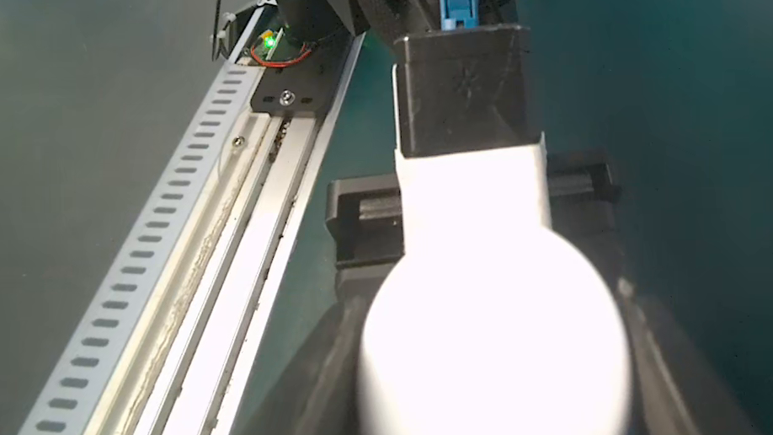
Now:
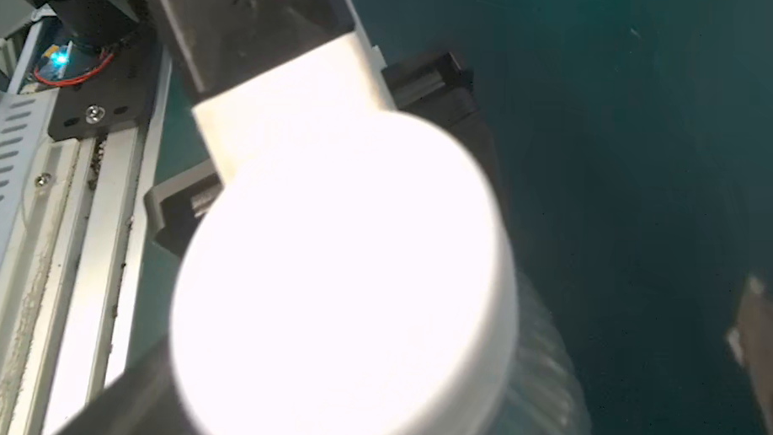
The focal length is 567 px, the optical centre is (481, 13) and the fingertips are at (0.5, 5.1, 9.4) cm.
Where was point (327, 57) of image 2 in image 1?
[512, 158]
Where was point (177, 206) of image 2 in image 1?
[349, 205]
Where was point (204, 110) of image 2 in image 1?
[407, 165]
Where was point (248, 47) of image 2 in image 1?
[455, 127]
